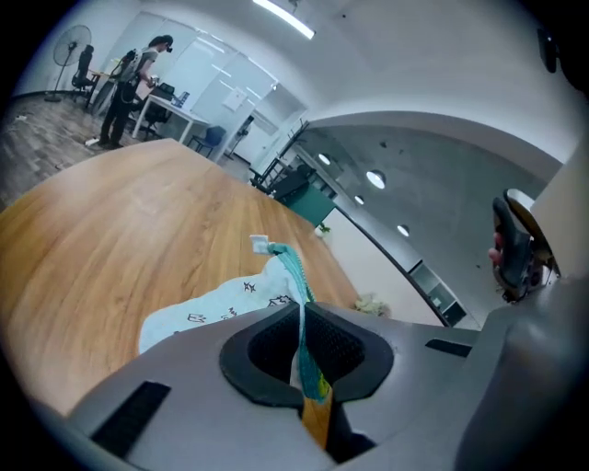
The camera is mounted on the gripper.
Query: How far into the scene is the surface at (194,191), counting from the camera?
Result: Approx. 335 mm.
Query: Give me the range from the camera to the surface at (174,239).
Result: Approx. 200 mm.
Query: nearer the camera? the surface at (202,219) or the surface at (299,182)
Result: The surface at (202,219).
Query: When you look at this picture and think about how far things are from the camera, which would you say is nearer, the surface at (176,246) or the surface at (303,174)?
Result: The surface at (176,246).
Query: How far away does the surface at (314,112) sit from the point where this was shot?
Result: Approx. 2675 mm.
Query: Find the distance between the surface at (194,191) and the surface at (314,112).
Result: Approx. 3706 mm.
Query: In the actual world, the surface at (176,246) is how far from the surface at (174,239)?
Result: Approx. 17 mm.
